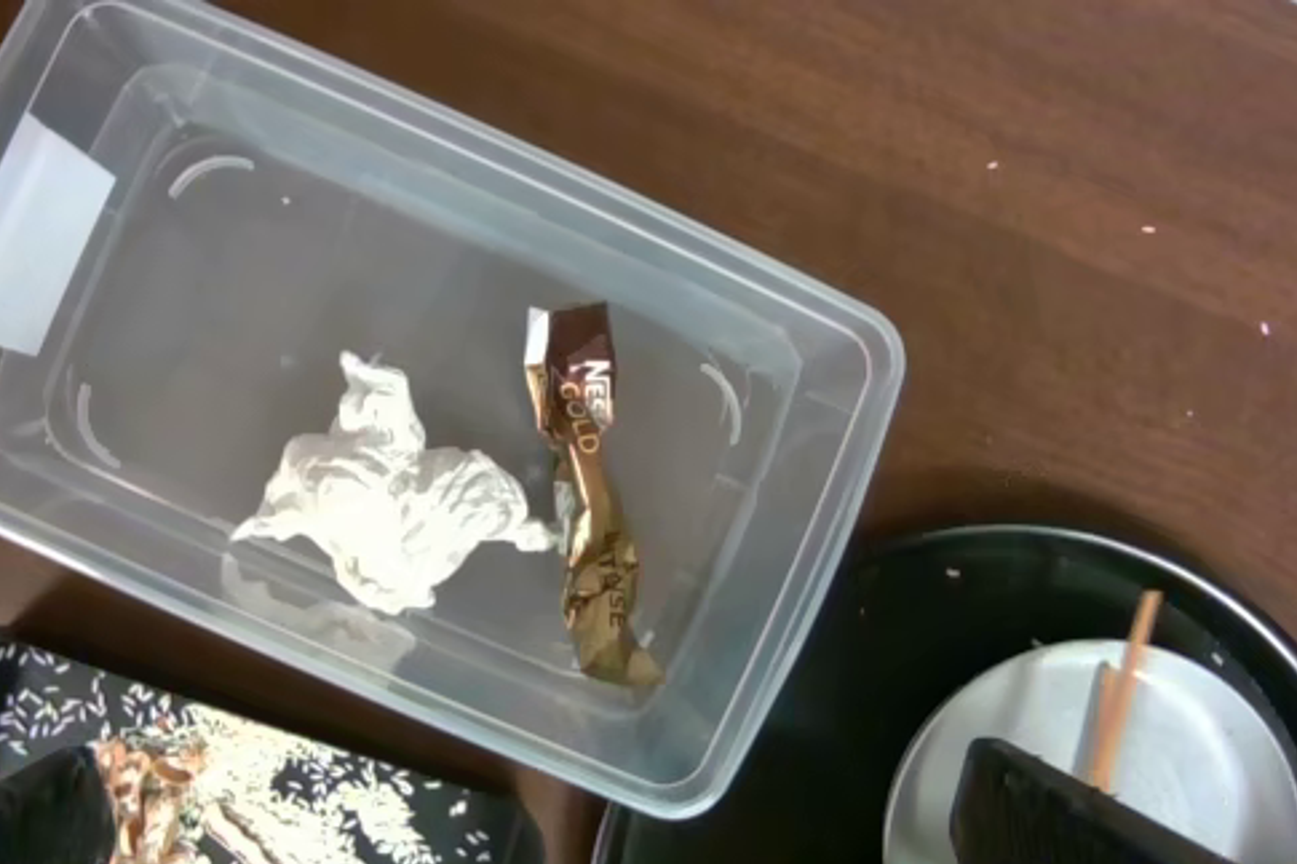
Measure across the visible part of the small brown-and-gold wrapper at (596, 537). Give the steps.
Actual span ~ 15.2 cm
Endpoints: (562, 312), (618, 683)
Apparent span = sqrt((618 - 562)**2 + (683 - 312)**2) = 375 px
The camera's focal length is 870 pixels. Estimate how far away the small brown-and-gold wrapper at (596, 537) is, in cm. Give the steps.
Depth = focal length * actual span / apparent span = 870 * 15.2 / 375 = 35.3 cm
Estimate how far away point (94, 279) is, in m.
0.378
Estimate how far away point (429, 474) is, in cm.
34.8
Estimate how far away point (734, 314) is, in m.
0.376
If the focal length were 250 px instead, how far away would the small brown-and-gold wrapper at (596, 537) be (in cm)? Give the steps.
Depth = focal length * actual span / apparent span = 250 * 15.2 / 375 = 10.1 cm
